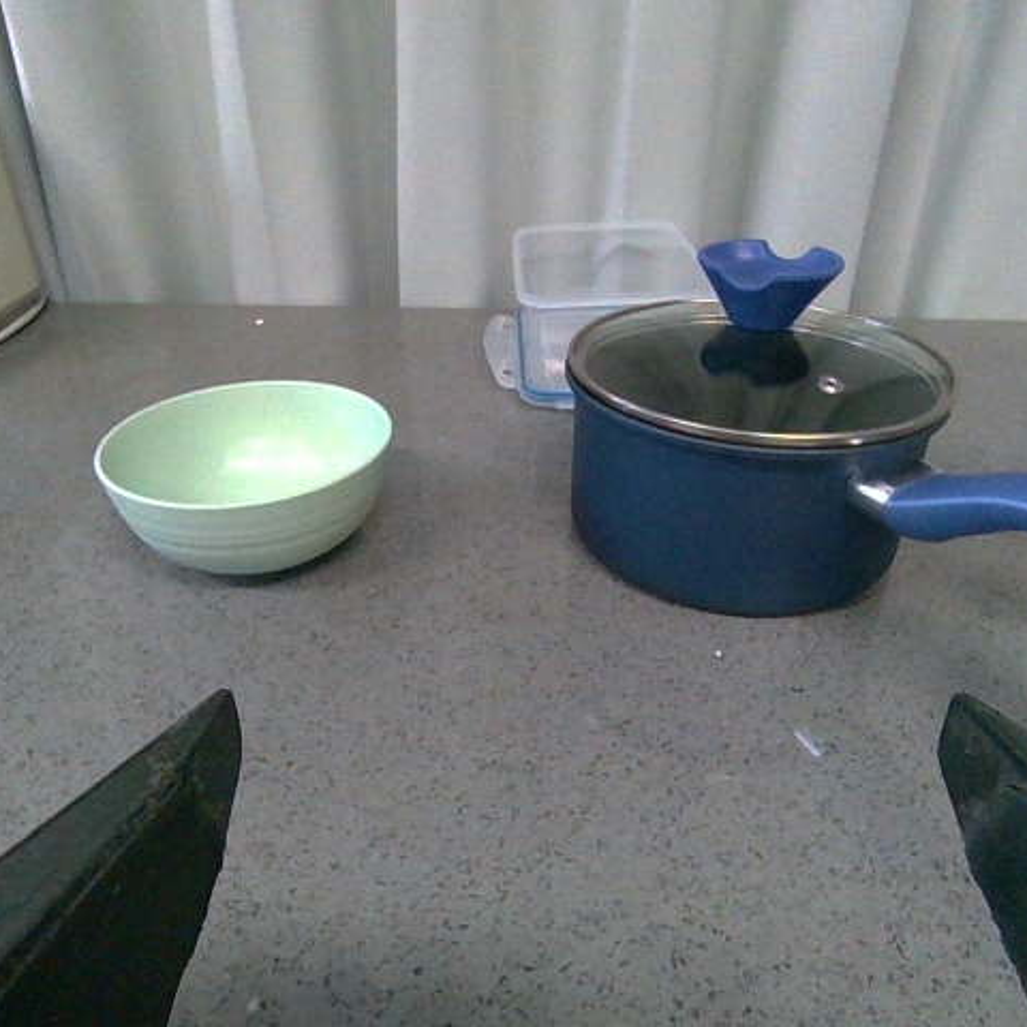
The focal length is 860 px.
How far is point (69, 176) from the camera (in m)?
0.70
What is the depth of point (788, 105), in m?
0.65
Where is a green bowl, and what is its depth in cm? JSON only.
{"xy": [242, 478], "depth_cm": 44.6}
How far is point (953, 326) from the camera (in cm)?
70.3
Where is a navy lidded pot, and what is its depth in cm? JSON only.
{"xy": [749, 482], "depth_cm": 32.6}
